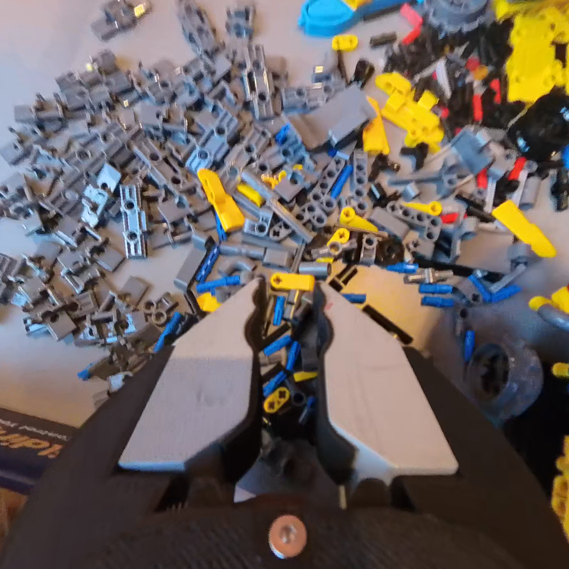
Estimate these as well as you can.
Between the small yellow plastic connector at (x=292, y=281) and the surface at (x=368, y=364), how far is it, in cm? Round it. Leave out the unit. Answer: 9
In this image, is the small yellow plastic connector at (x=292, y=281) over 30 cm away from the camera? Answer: No.
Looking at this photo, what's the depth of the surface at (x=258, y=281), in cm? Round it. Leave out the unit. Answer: 13
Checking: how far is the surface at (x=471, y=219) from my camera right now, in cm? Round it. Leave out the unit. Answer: 15
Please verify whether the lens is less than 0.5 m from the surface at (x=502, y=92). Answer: Yes.
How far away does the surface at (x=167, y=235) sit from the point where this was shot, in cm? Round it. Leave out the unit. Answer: 18
